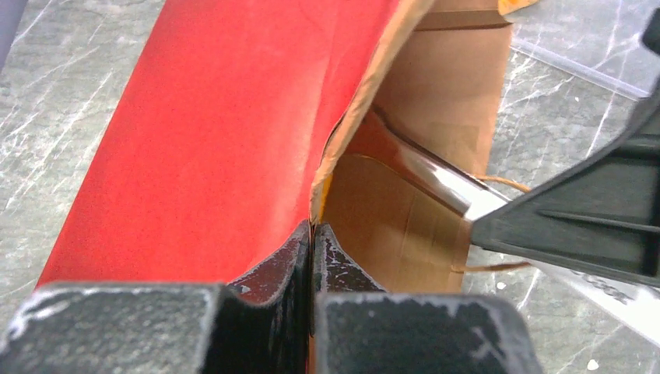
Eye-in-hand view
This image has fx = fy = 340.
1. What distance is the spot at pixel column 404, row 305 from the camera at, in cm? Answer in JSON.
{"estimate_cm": 3.3}
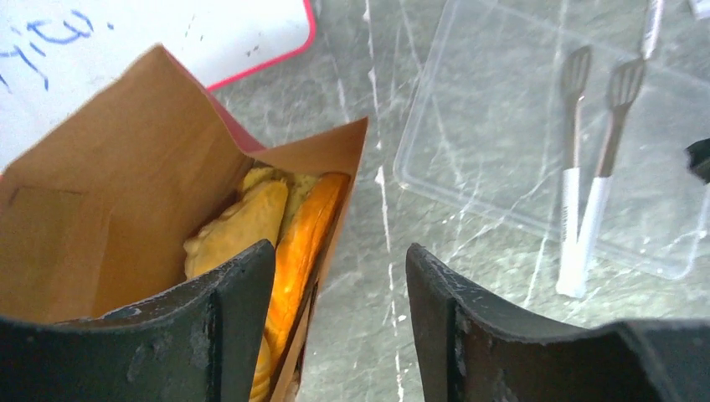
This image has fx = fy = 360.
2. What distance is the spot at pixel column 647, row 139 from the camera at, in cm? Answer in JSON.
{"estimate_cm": 45.0}
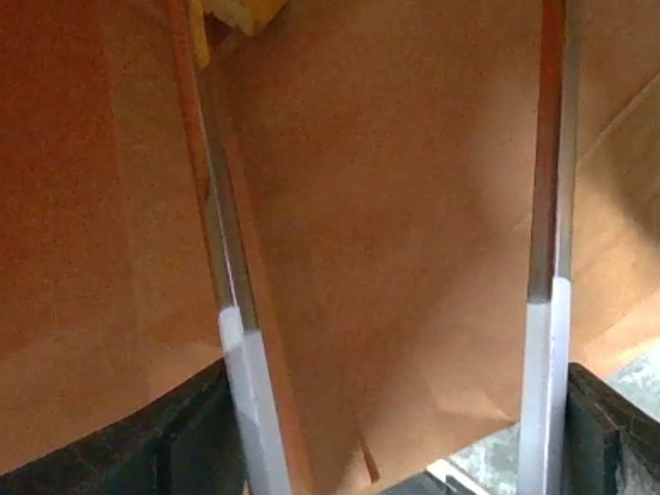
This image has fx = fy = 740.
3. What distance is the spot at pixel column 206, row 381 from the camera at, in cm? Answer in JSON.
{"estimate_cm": 13.4}
